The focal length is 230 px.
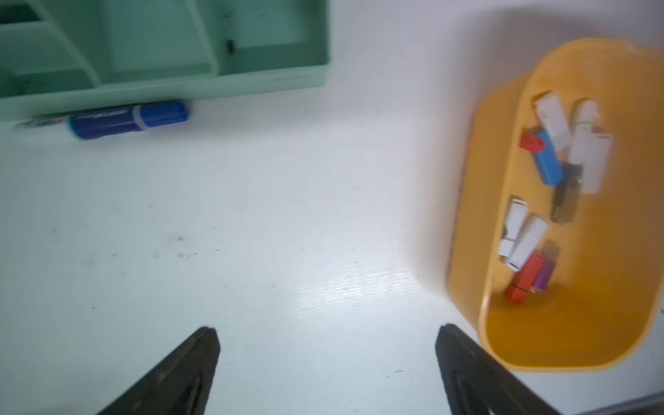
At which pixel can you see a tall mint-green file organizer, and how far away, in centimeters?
[162, 46], 17.7 centimeters

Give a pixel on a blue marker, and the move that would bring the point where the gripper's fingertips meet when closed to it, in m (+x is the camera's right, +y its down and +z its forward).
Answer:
(129, 120), offset (-0.158, -0.113, 0.088)

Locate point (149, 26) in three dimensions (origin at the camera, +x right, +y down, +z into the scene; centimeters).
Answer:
(-13.5, -12.6, 17.5)

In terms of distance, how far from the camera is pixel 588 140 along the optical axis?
230mm

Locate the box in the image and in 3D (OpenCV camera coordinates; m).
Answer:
[467,215], at (0.129, 0.009, 0.217)

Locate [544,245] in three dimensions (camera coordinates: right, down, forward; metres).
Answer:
(0.232, 0.040, 0.250)

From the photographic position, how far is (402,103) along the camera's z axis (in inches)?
8.57

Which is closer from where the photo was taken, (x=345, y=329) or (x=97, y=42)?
(x=97, y=42)

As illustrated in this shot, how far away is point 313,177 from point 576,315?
30.1cm

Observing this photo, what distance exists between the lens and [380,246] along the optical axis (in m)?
0.238

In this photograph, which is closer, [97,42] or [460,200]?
[97,42]

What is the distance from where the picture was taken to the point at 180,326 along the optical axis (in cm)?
23.3

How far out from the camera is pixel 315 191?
8.80 inches

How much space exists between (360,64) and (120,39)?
187 millimetres

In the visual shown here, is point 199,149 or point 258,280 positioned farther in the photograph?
point 258,280

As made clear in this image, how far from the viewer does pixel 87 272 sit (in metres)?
0.216

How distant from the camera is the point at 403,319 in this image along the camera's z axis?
10.01 inches

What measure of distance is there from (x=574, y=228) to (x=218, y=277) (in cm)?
37.4

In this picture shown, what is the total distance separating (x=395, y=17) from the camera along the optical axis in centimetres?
20.6

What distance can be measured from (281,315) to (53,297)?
211 millimetres
